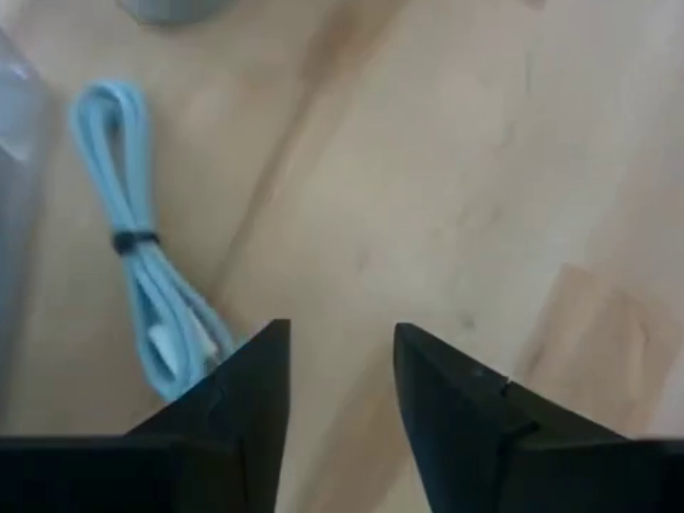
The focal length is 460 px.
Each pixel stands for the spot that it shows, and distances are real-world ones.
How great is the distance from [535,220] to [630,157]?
4.0cm

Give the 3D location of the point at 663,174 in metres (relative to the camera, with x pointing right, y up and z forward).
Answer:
(0.108, 0.028, 0.165)

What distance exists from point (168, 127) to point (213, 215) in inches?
1.43

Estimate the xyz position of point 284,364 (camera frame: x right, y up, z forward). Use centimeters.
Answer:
(-1.2, -2.2, 9.2)

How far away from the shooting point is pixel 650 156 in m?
0.166

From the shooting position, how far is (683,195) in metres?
0.164

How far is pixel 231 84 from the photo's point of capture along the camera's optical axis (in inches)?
6.40

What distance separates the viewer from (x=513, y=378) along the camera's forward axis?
15.3 centimetres

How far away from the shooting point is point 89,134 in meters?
0.145

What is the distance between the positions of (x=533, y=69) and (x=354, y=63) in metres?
0.063

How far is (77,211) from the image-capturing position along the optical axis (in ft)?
0.502

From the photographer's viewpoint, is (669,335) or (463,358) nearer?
(463,358)

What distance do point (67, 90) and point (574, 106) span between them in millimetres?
180

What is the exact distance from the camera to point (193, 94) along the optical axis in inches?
6.35

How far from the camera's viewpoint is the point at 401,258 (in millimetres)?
157

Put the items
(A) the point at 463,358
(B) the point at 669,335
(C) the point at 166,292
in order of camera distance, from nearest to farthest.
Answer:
(A) the point at 463,358, (C) the point at 166,292, (B) the point at 669,335

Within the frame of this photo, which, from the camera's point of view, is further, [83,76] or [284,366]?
[83,76]

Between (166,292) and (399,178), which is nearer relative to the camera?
(166,292)

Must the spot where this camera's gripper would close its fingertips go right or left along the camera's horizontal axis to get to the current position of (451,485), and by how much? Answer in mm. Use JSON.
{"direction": "right", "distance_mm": 18}

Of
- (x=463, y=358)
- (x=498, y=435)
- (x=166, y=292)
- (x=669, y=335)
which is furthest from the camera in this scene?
(x=669, y=335)

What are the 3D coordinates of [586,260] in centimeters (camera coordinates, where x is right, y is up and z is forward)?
(8.0, -0.1, 15.9)

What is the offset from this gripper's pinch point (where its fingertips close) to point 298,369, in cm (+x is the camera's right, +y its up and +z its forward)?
(-1.4, -1.7, 4.0)

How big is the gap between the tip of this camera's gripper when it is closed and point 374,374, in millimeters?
46

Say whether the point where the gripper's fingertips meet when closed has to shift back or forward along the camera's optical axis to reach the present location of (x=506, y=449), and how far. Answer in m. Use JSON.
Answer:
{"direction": "back", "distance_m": 0.050}

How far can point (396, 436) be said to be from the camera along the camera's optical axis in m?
0.148

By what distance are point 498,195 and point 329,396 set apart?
88mm

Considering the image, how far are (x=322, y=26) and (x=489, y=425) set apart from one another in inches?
5.93
